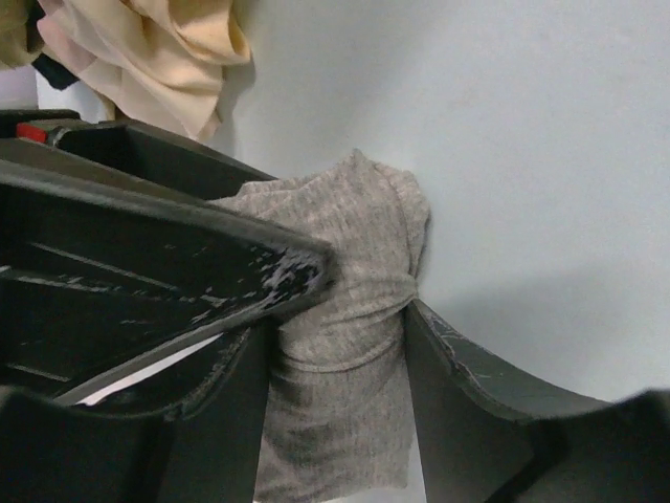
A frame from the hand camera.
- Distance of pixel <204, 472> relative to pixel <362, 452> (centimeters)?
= 8.0
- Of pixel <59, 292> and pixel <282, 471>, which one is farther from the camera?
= pixel <282, 471>
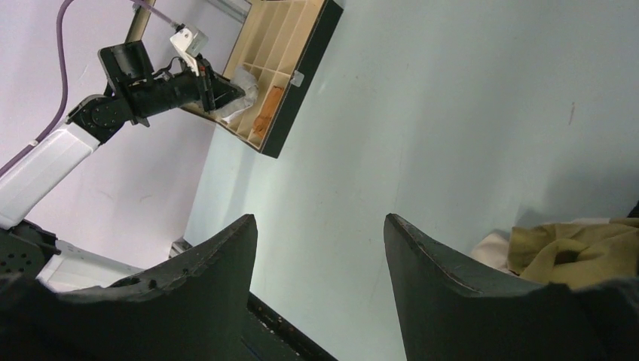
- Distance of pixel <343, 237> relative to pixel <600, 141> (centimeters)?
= 34.6
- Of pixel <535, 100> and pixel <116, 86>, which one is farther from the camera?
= pixel <116, 86>
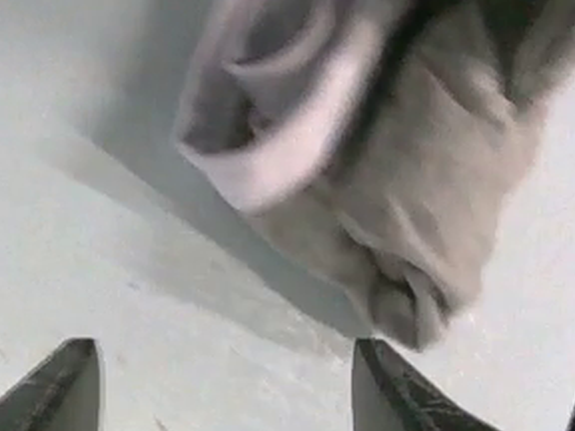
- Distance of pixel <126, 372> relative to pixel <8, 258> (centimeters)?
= 3.9
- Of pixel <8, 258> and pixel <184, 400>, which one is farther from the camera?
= pixel <184, 400>
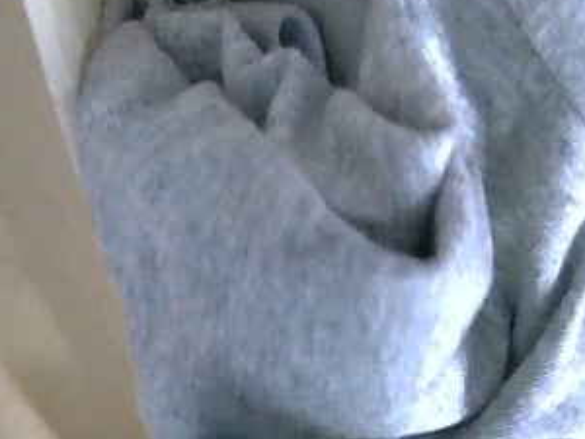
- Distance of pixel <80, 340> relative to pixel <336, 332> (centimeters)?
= 9.2
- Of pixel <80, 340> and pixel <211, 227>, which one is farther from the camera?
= pixel <80, 340>
